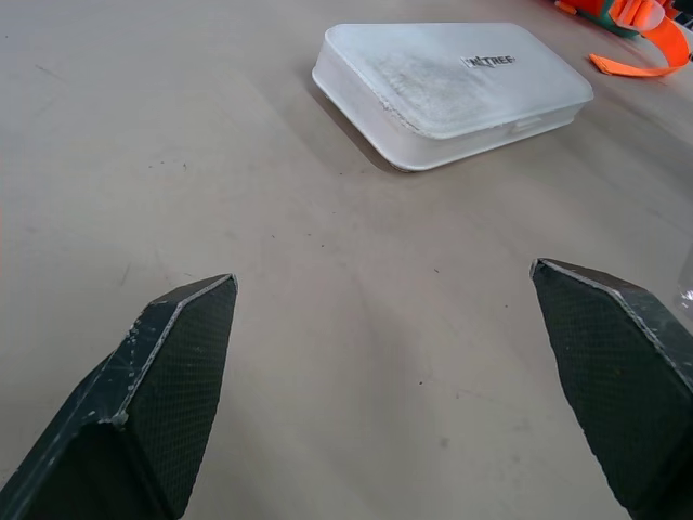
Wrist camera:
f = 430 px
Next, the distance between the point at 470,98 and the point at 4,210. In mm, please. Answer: Straight line: 195 mm.
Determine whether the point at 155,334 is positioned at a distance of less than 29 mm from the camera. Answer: no
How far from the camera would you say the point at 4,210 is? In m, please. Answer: That's 0.126 m.
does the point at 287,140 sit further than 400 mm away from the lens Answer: no
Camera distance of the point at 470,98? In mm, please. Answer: The camera is 209 mm from the point at 470,98.
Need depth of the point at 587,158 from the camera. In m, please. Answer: Approximately 0.272 m.
